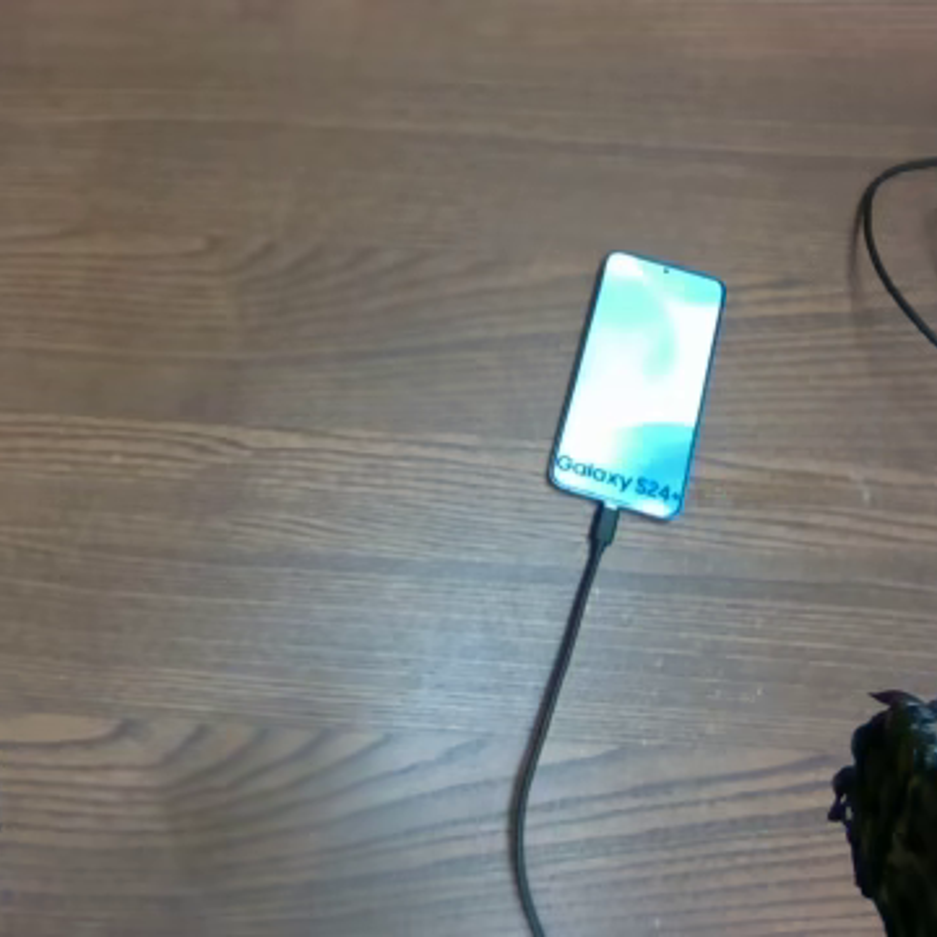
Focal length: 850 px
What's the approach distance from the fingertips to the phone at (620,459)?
The phone at (620,459) is 0.36 metres ahead.

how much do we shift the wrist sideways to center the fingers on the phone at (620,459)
Roughly 0.13 metres to the right for the phone at (620,459).

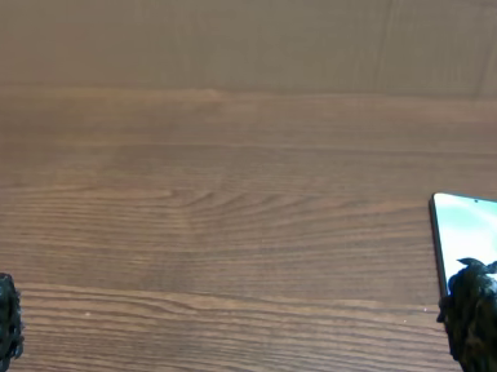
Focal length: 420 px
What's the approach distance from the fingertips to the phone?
The phone is 0.21 metres ahead.

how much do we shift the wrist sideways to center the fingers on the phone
Roughly 0.22 metres to the right for the phone.

